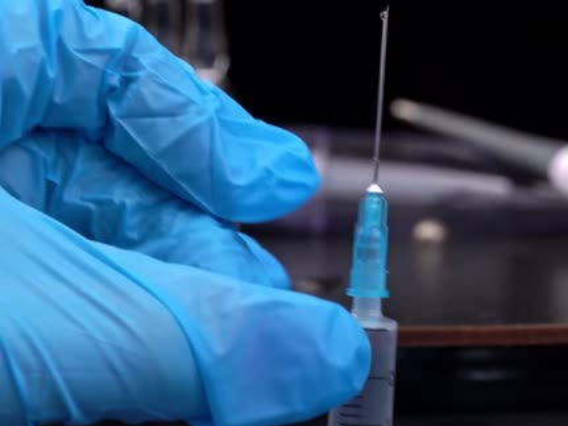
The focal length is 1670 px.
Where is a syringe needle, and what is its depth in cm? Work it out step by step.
Position in the image: (380, 95)
Endpoints: (374, 182), (386, 4)
Size in the image = √((386 - 374)² + (182 - 4)²) = 178 px
True size ≈ 2.6 cm
Distance = focal length · true size / size in the image = 1670 · 2.6 / 178 = 24.4 cm
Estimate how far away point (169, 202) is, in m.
0.259
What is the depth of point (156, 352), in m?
0.218
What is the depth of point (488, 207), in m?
0.484
